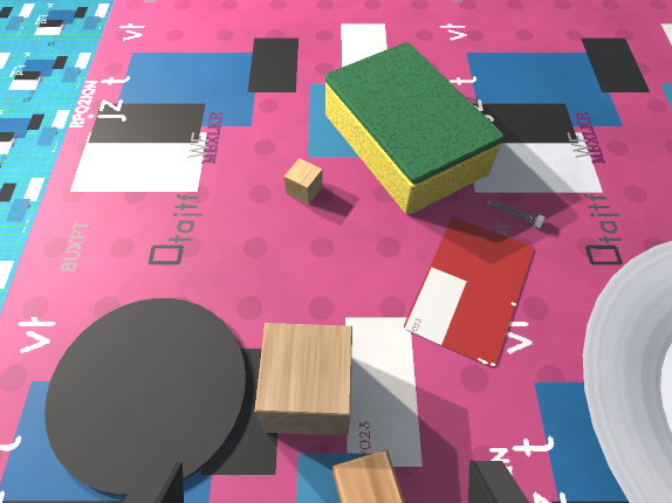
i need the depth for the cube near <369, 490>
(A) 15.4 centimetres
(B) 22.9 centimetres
(B)
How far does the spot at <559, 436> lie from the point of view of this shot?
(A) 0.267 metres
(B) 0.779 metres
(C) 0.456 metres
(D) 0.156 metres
(A)
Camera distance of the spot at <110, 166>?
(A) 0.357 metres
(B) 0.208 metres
(A)
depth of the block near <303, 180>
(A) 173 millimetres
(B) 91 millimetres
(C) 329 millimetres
(C)
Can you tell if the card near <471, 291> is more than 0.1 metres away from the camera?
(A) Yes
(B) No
(A)
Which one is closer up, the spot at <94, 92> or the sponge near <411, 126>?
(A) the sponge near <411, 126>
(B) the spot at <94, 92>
(A)
